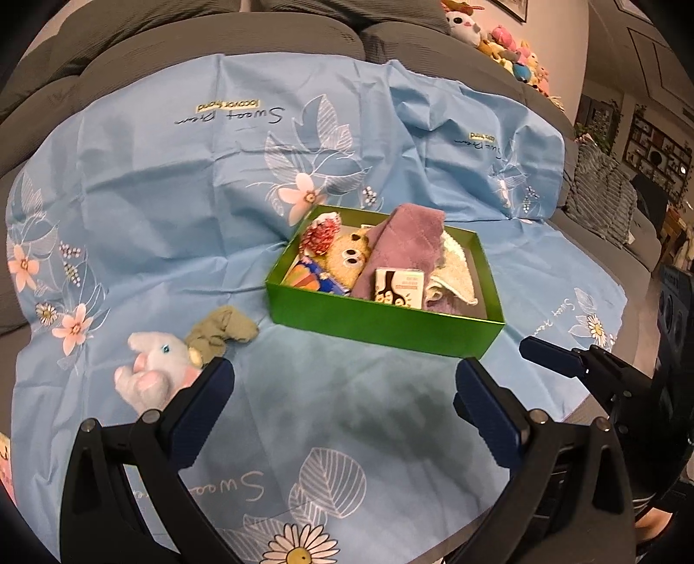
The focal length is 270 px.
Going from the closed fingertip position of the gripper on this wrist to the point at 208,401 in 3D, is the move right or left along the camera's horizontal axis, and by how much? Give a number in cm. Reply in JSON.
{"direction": "left", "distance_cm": 5.1}

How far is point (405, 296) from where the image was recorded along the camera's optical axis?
28.6cm

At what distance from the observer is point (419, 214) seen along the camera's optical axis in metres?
0.324

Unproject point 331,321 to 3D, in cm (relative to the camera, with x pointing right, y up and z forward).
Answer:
(-1.9, -4.3, 29.9)

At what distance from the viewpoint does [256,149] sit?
1.144 feet

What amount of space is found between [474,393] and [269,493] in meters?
0.209

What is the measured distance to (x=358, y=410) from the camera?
25.0 cm

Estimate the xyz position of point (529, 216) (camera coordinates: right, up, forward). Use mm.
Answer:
(571, 211, 676)

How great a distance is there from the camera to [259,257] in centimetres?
42.0

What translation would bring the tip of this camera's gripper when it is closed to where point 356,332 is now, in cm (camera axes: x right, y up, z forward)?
(1.0, -2.2, 17.3)

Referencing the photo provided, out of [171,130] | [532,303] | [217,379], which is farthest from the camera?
[532,303]

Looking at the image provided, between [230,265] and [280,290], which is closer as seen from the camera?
[280,290]

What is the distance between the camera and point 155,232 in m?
0.338

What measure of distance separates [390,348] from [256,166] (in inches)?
12.52

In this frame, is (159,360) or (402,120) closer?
(159,360)

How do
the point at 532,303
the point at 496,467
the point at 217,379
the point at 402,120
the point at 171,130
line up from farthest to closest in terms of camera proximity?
the point at 402,120 > the point at 532,303 > the point at 171,130 > the point at 496,467 > the point at 217,379

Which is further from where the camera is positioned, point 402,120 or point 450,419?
point 402,120

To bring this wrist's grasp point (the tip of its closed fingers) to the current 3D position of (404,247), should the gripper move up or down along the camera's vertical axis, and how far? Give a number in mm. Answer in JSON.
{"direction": "up", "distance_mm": 80}

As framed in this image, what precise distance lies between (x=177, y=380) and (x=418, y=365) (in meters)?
0.263

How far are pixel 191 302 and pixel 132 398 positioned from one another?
0.188 metres

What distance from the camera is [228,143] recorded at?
0.327 m

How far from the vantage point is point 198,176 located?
32.2 cm

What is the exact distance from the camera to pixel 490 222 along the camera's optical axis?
0.617 meters

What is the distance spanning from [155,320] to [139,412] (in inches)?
7.13

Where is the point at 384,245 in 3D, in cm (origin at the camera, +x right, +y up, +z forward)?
(4.3, 4.5, 31.6)

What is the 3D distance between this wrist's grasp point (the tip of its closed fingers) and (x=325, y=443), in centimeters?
15.1

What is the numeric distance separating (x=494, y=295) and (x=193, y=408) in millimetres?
323
